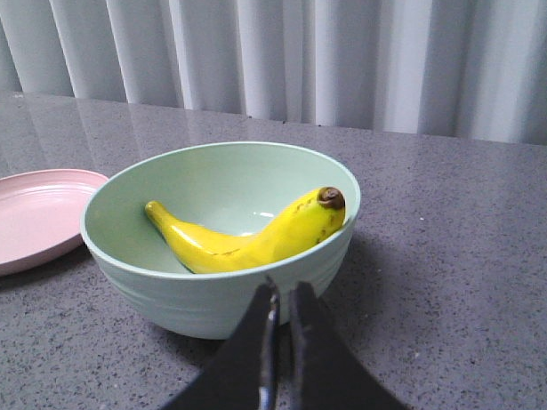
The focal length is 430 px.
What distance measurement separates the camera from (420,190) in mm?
509

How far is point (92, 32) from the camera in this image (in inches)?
33.87

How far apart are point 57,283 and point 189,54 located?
0.53 meters

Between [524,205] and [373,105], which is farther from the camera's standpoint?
[373,105]

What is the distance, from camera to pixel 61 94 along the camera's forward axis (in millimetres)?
975

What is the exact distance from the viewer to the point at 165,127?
2.481 feet

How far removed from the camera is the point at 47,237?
449 mm

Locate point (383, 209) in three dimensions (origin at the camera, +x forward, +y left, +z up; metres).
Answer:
(0.477, -0.121, -0.005)

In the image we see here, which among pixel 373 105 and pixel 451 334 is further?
pixel 373 105

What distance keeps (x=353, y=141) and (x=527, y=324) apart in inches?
15.17

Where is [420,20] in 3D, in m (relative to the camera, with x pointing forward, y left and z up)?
(0.602, -0.204, 0.256)

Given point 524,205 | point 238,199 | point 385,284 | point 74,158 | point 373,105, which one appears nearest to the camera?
point 385,284

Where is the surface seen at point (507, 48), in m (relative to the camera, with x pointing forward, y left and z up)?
(0.584, -0.315, 0.211)

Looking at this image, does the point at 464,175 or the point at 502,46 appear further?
the point at 502,46

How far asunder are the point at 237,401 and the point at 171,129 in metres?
0.72

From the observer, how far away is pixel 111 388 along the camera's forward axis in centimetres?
29.1

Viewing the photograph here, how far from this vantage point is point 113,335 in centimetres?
33.1

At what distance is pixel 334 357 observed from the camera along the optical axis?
0.08 metres

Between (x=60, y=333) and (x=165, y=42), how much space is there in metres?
0.61

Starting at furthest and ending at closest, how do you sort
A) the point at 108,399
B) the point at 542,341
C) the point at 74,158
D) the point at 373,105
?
the point at 373,105, the point at 74,158, the point at 542,341, the point at 108,399

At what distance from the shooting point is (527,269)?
0.38 meters

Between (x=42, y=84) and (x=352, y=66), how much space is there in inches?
27.77

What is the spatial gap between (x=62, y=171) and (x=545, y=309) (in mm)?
523
